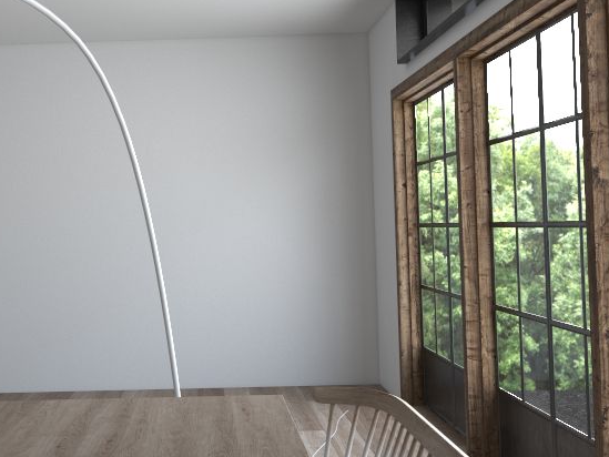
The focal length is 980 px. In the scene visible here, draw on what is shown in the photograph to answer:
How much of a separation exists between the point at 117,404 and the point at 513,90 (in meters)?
2.73

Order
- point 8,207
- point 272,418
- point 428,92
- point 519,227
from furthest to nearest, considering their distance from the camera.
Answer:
point 8,207, point 428,92, point 519,227, point 272,418

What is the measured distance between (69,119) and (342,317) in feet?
9.01

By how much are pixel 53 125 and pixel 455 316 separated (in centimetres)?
364

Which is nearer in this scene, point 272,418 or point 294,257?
point 272,418

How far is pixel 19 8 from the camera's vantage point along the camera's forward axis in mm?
6511

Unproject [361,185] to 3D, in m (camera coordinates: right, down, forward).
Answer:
(0.45, -0.35, 8.06)

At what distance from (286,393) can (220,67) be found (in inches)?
105

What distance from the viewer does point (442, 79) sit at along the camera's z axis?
604 centimetres

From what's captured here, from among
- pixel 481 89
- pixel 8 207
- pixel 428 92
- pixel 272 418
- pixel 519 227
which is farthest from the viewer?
pixel 8 207

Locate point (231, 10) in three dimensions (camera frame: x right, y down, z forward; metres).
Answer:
(-0.53, -1.56, 6.96)

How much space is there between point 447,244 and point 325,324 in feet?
6.52

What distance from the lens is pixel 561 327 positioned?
4379mm

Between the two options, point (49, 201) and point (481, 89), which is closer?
point (481, 89)

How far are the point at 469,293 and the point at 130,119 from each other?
3.60m

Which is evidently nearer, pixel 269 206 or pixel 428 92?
pixel 428 92

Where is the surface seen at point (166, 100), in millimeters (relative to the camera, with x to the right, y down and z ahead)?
(-1121, -1046, 7900)

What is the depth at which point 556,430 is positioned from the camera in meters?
4.51

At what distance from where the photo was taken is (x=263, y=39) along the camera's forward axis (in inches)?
314

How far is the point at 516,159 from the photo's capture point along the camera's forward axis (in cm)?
491

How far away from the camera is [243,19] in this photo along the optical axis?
7.28 metres

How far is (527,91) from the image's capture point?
471 centimetres

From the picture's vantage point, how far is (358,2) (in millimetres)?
6940
